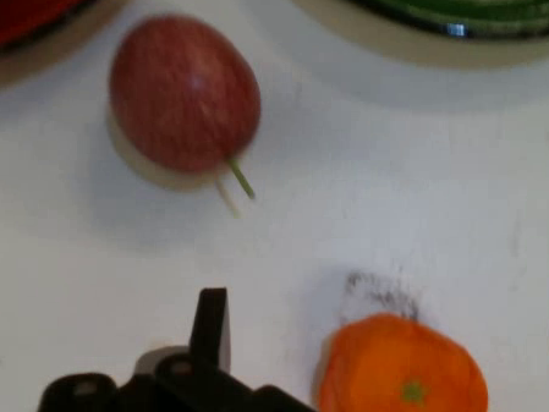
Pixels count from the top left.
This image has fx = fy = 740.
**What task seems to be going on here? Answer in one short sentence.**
A gripper seems to be getting ready to pick up fruit from a white surface.

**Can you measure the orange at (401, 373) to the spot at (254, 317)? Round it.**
About 7 centimeters, straight-line.

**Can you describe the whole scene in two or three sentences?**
A dark red, rounded fruit with a thin green stem and a bright orange citrus-like fruit rest on a white surface. A black gripper reaches in from the bottom edge. Parts of a red object and a shiny green object show in the top corners.

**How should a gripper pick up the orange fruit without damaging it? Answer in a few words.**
Grip its sides gently.

